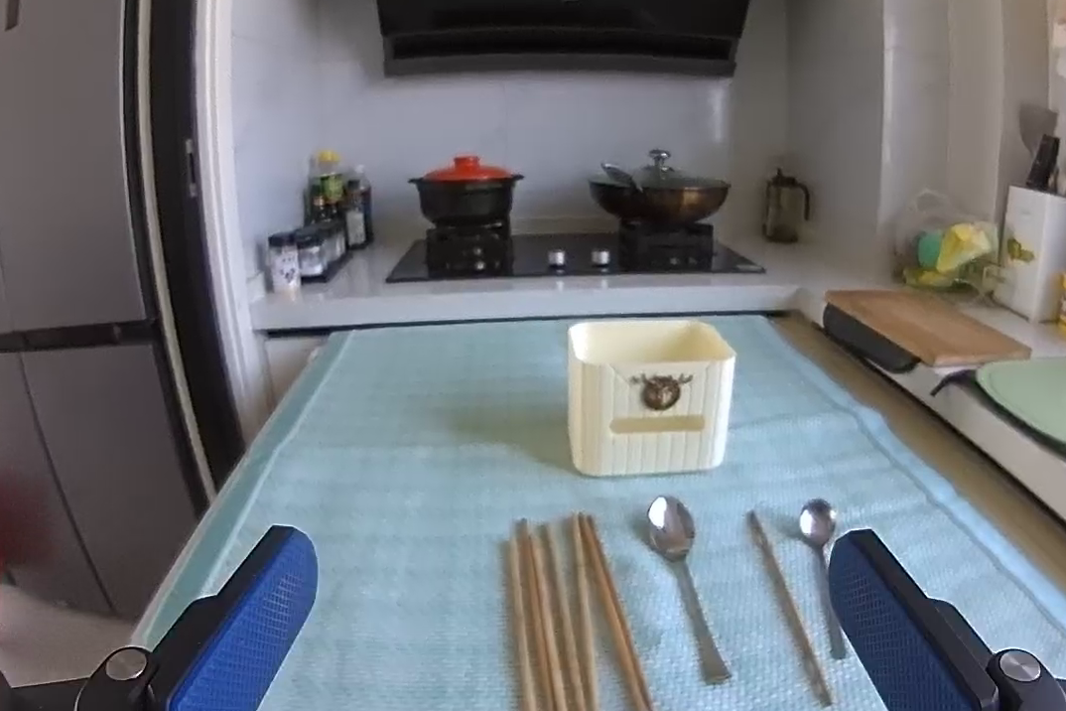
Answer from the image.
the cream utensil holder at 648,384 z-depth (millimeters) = 571
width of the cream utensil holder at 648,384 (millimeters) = 158
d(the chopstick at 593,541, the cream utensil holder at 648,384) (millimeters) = 156
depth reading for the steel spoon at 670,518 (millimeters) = 509
